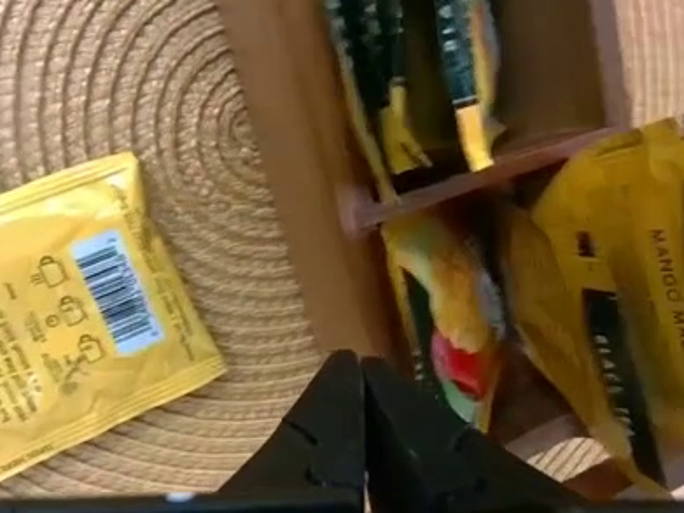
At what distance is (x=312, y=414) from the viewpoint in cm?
7.7

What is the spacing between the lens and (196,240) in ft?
0.504

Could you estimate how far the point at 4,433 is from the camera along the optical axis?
0.135 metres

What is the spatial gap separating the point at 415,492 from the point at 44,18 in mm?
135

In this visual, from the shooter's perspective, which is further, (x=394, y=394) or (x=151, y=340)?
(x=151, y=340)

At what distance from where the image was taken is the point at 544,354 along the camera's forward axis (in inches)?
5.71

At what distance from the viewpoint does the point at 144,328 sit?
0.144m

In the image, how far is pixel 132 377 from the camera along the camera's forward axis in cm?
14.5

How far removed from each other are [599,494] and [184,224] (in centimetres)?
12.1

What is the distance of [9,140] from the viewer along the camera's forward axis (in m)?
0.132

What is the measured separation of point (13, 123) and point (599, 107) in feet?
0.452

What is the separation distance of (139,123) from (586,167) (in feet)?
0.351

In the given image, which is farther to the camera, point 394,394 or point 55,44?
point 55,44

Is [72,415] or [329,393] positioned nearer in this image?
[329,393]

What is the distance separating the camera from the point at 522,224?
13.9cm

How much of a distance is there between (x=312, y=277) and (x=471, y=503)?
0.349 feet

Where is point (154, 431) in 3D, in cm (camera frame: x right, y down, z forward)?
(-5.2, 4.9, 15.3)

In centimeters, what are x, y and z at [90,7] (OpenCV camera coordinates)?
(-6.2, -6.1, 13.7)

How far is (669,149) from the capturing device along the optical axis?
0.325 ft

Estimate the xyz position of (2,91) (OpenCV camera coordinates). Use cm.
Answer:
(-8.0, -3.9, 13.1)

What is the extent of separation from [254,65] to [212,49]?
0.014 m
